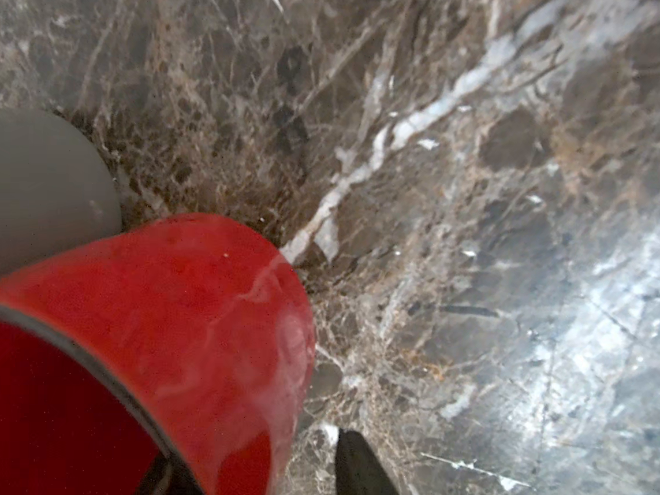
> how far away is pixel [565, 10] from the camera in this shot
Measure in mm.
106 millimeters.
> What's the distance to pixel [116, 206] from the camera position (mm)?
140 millimeters.
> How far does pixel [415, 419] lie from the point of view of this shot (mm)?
148 millimeters.
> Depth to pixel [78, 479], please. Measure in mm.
108 millimeters.
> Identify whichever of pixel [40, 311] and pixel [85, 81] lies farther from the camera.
Pixel [85, 81].
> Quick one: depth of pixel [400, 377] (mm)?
144 millimeters.
